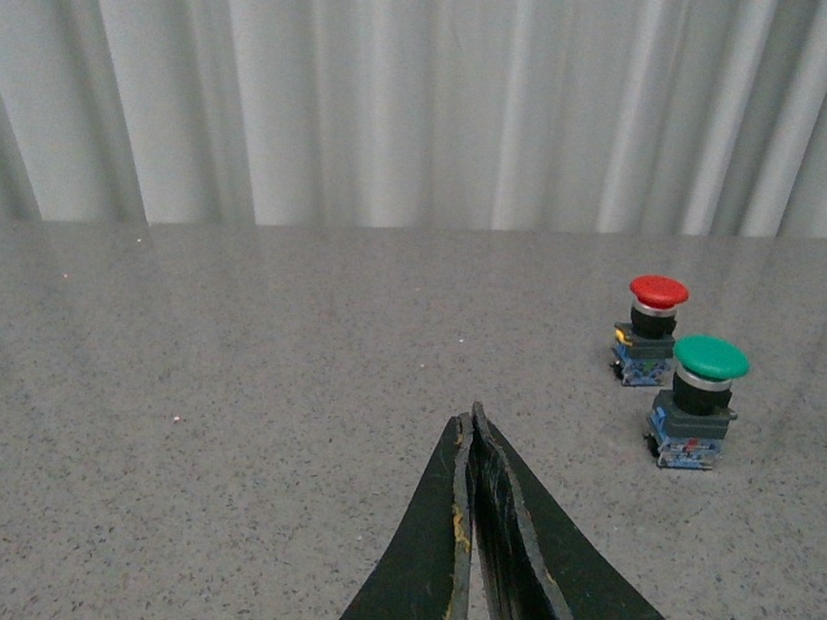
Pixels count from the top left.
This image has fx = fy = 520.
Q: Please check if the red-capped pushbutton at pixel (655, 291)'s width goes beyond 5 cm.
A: No
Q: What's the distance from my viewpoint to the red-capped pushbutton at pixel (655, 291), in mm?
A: The red-capped pushbutton at pixel (655, 291) sits about 348 mm away.
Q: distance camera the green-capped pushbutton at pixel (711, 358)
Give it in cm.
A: Around 27.4 cm.
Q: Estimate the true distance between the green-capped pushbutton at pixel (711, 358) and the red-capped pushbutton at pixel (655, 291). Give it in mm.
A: Roughly 85 mm.
